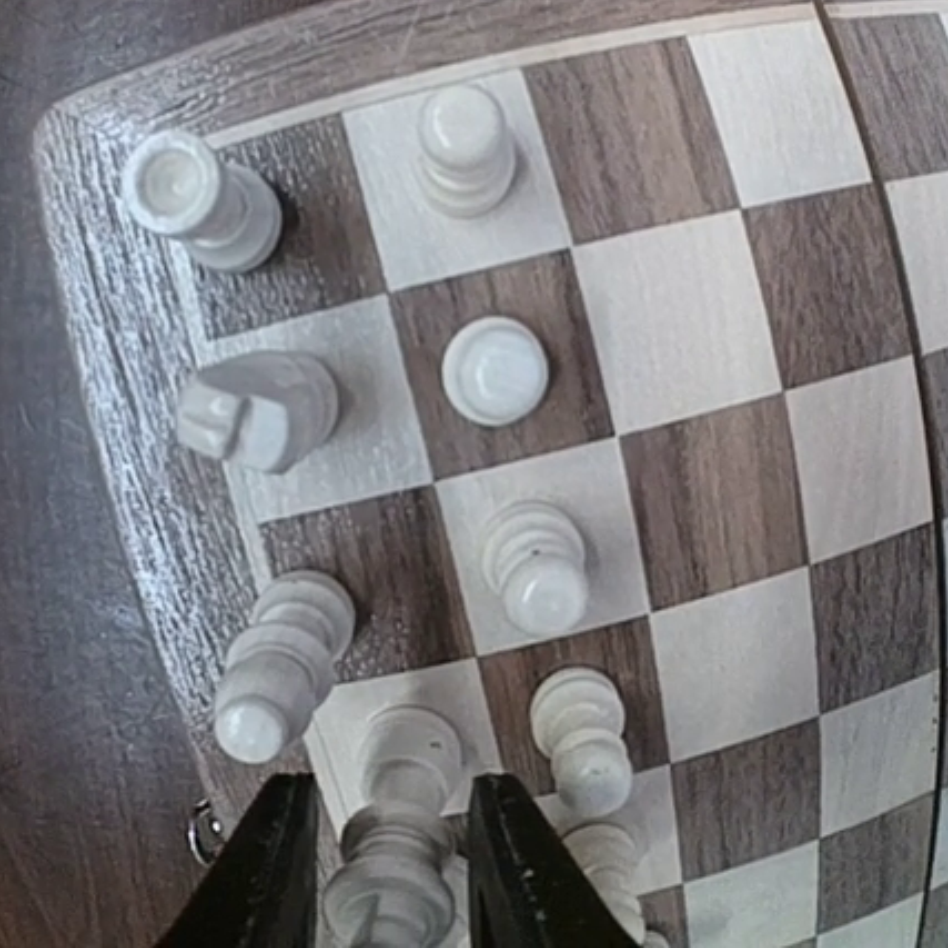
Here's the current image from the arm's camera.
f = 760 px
Question: How far ahead along the tool axis is the checkered wooden board at (691,243) from the TCP?
Answer: It's 5.0 cm.

Question: Is the gripper's aim off the checkered wooden board at (691,243) by no more than 4 cm? Write 1 for yes and 0 for no.
Answer: 0

